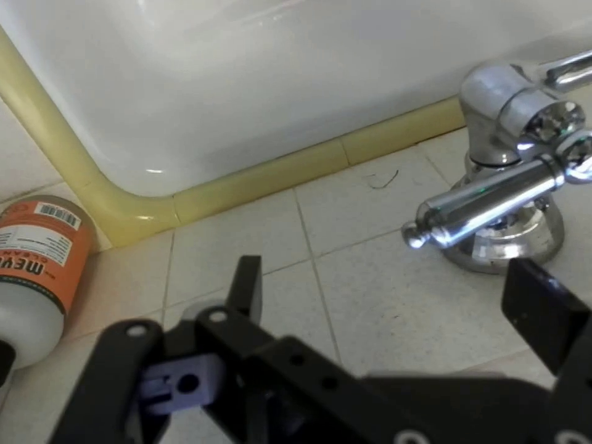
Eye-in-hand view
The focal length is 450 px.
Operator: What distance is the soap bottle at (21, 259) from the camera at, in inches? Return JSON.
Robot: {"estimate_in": 11.3}
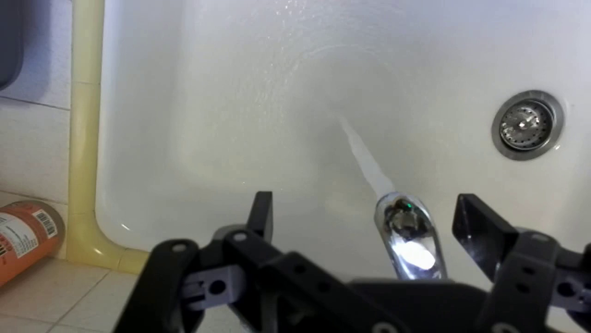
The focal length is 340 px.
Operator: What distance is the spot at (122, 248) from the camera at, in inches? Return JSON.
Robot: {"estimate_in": 16.6}
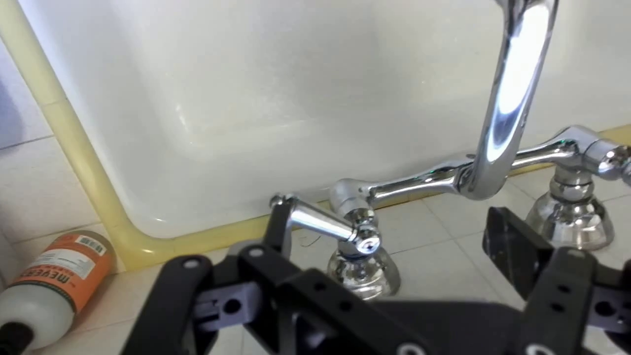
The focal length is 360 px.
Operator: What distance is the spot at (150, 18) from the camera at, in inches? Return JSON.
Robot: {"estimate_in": 19.6}
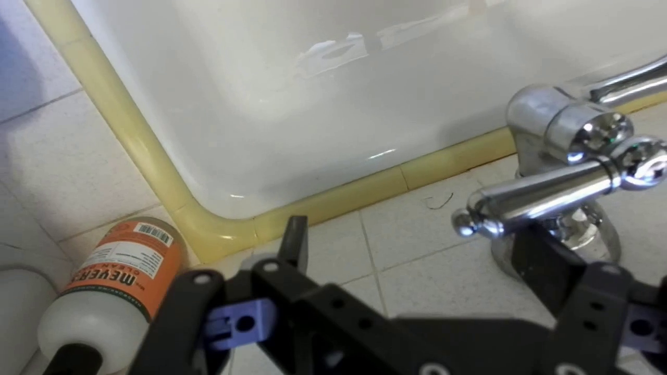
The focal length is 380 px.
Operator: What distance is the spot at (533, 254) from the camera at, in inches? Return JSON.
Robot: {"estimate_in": 5.6}
